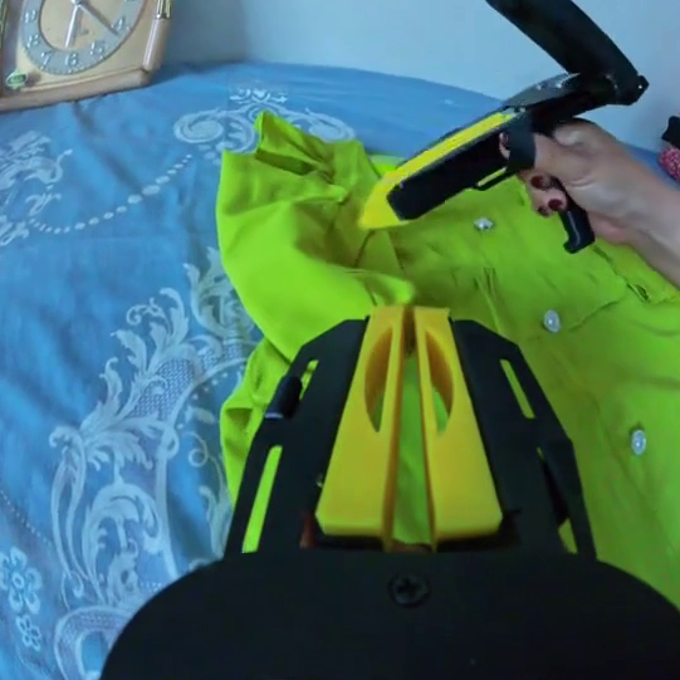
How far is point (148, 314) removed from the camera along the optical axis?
252 millimetres

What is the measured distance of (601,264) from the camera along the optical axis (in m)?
0.35

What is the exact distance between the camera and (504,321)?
11.14 inches

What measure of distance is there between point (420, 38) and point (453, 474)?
2.949 feet

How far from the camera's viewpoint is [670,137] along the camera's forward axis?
726mm

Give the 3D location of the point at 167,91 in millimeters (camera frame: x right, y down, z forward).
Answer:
(-318, -413, 486)

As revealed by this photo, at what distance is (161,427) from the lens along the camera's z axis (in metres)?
0.20

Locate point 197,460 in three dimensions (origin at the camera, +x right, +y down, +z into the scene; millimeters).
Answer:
(-85, 70, 195)

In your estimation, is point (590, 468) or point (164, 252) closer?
point (590, 468)

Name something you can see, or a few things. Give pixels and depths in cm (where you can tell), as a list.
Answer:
- button placket (635, 440): 21.8 cm
- blue bedspread (28, 362)

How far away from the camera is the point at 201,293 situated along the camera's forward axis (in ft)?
0.87

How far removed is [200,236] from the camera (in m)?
0.30

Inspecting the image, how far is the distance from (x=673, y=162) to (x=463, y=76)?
853mm

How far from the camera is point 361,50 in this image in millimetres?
622

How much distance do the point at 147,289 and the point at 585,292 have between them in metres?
0.43

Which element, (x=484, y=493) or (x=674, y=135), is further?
(x=674, y=135)

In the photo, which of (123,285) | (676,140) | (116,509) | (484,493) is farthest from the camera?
(676,140)

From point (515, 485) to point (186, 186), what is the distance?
1.300 feet
